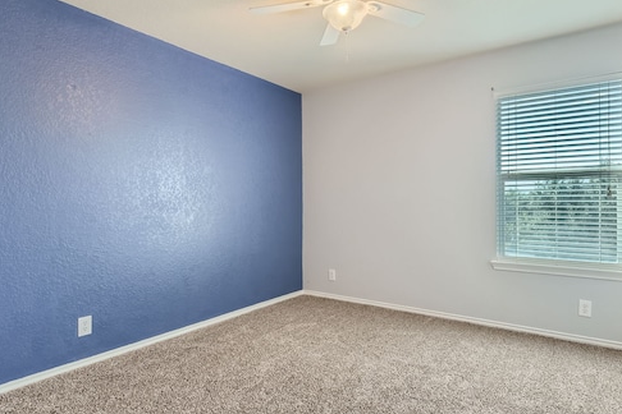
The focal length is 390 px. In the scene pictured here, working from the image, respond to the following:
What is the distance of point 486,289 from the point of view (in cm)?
320

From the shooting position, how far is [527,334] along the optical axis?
297 cm

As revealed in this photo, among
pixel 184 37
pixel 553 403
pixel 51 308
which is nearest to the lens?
pixel 553 403

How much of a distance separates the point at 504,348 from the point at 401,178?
1.67m

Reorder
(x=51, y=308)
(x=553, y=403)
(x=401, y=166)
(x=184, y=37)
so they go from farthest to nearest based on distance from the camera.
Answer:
(x=401, y=166), (x=184, y=37), (x=51, y=308), (x=553, y=403)

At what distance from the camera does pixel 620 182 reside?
8.67 feet

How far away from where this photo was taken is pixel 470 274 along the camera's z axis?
10.8 feet

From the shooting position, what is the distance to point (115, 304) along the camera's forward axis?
8.97 feet

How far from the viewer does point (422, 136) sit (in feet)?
11.5

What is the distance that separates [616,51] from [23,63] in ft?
12.5

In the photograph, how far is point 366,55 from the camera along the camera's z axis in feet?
10.7

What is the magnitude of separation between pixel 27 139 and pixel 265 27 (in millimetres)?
1646

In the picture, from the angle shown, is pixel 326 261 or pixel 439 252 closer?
pixel 439 252

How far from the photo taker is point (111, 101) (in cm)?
272

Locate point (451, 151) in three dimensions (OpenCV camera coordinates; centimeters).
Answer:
(123, -48, 336)

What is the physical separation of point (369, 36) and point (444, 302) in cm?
231

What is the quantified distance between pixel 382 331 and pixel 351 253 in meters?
1.08

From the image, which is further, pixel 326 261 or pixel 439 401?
pixel 326 261

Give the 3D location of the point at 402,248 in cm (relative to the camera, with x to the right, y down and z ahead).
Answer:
(87, 40, 366)

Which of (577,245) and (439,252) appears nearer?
(577,245)

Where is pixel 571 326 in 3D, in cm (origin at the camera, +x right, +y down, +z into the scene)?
(194, 89, 283)

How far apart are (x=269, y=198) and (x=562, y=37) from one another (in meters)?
2.81

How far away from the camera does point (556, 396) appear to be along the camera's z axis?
2.03 metres
